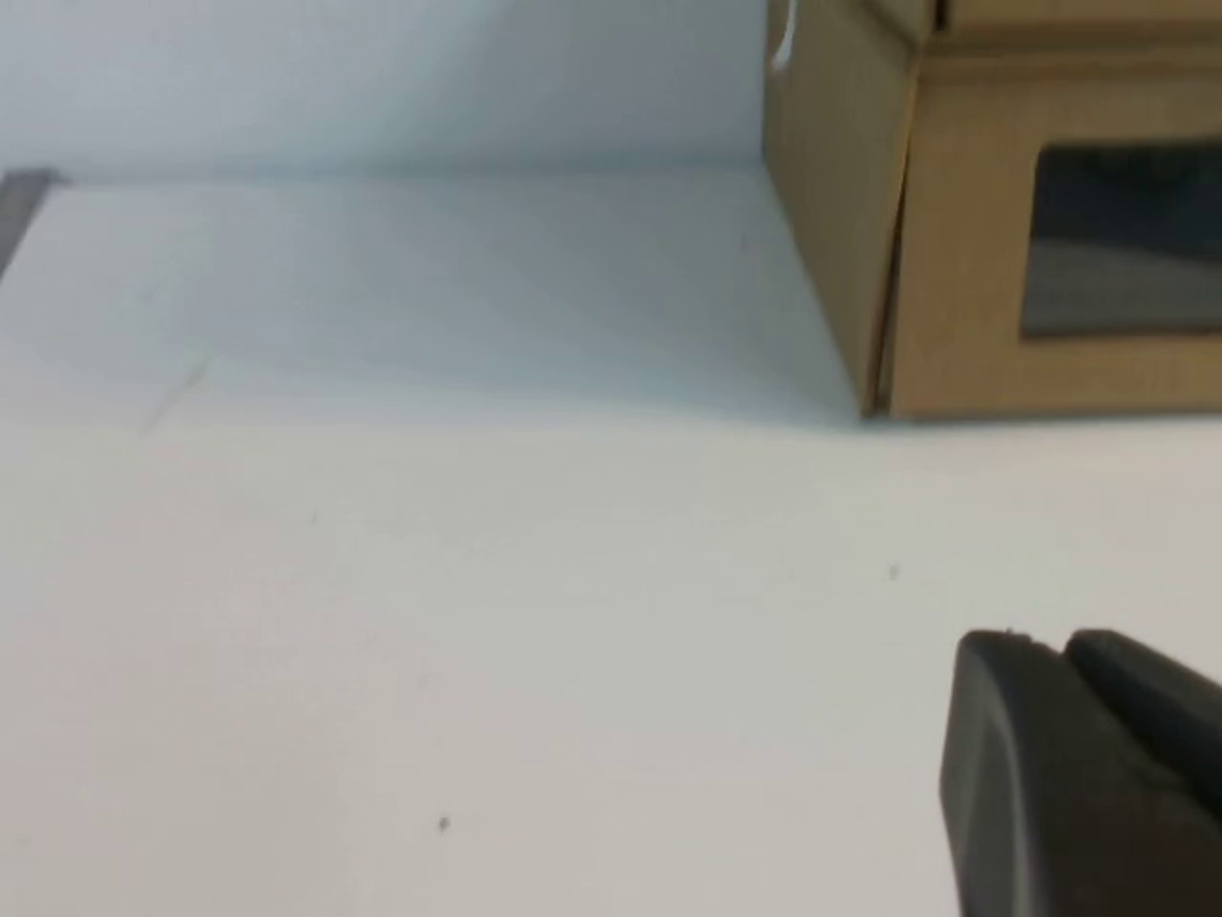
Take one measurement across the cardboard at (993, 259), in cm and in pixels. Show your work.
True size ~ 13.5 cm
Edge pixels: (993, 50), (993, 415)
Size in pixels = 415 - 50 = 365 px
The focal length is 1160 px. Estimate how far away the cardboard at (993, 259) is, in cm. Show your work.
Depth = focal length * true size / size in pixels = 1160 * 13.5 / 365 = 42.9 cm
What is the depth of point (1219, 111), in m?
0.39
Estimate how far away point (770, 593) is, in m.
0.37
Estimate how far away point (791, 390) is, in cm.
47.9
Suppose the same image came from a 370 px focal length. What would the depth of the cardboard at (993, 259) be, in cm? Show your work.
Depth = focal length * true size / size in pixels = 370 * 13.5 / 365 = 13.7 cm
